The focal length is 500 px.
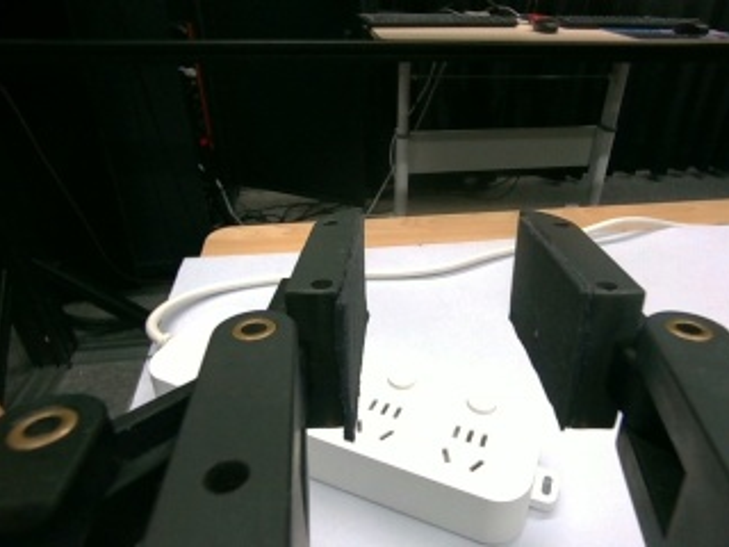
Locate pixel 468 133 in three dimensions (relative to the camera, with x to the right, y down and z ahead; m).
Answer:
(0.380, -0.511, 1.778)

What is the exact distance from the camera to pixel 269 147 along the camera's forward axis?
6.850 ft

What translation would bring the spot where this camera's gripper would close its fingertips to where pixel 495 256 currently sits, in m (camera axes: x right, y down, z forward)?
(0.094, -0.017, 0.309)

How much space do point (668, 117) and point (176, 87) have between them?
2100 millimetres

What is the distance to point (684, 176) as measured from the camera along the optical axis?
7.870ft

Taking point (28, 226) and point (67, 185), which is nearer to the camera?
point (28, 226)

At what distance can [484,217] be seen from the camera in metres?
0.514

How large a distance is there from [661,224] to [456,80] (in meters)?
1.887

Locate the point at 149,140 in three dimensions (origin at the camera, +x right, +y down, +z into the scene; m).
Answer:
(-0.575, -0.359, 1.378)

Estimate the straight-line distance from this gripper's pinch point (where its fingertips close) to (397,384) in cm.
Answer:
14.8

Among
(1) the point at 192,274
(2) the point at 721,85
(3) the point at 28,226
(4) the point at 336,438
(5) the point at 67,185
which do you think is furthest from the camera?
(2) the point at 721,85

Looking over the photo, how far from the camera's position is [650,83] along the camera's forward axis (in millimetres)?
2180

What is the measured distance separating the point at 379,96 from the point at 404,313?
74.09 inches

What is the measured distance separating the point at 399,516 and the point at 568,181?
2456 millimetres

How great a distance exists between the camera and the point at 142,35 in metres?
1.280

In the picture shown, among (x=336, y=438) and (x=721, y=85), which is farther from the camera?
(x=721, y=85)

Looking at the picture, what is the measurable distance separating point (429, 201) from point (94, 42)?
4.725 feet

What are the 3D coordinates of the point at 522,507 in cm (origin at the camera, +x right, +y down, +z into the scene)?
(6.6, 9.7, 20.0)

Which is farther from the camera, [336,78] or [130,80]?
[336,78]

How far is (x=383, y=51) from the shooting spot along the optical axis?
98.8 centimetres

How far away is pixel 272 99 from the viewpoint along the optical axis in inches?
78.08

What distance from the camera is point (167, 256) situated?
1.548 meters

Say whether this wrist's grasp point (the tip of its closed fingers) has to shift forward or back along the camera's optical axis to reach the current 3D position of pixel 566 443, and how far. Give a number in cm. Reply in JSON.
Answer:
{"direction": "forward", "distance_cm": 14.3}

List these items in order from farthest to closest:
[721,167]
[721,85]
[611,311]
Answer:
[721,167], [721,85], [611,311]

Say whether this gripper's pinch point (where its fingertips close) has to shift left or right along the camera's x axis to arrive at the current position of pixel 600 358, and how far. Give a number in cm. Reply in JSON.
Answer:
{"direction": "right", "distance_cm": 2.2}

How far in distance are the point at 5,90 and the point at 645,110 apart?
7.919 ft

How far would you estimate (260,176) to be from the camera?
216.2 centimetres
